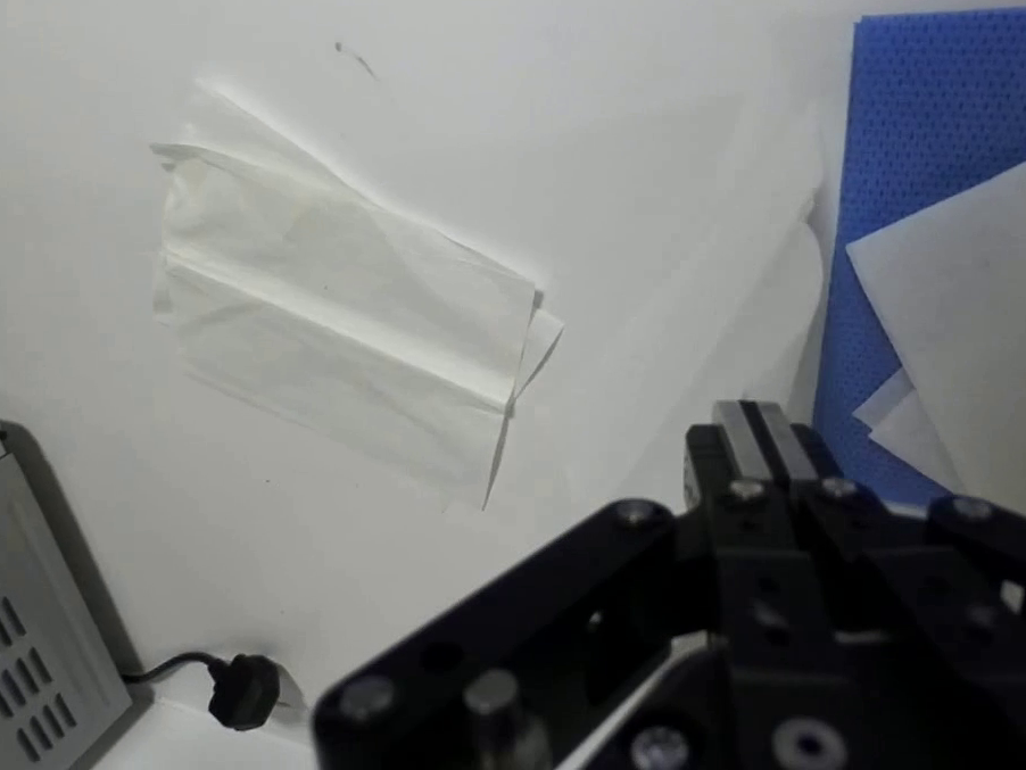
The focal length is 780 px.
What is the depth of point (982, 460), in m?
0.303
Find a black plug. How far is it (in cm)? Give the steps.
Pixel: (246, 680)
Endpoints: (213, 692), (279, 692)
Size in the image = 279 - 213 = 66 px
True size ~ 4.9 cm
Distance = focal length * true size / size in the image = 780 * 4.9 / 66 = 57.9 cm
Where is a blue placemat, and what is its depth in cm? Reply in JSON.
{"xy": [978, 83], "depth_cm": 24.5}
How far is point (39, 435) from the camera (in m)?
0.534
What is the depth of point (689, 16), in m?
0.271
